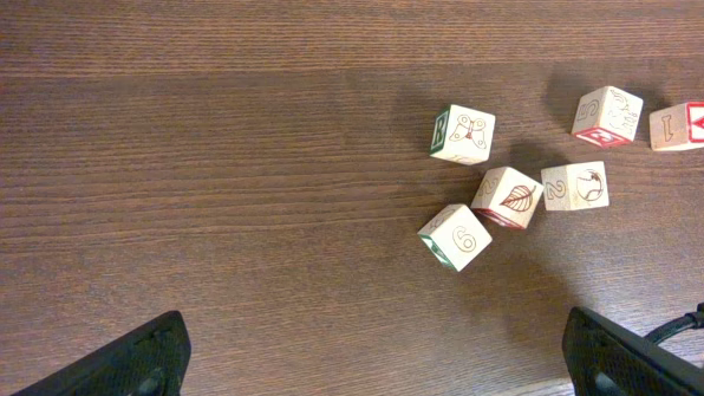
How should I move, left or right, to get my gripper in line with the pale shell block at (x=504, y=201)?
Right
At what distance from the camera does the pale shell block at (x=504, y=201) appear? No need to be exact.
Approximately 0.24 meters
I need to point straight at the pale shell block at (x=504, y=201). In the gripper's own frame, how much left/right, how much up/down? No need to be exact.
Right 0.08 meters; down 0.04 meters
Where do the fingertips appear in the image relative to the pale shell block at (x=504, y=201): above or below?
Below
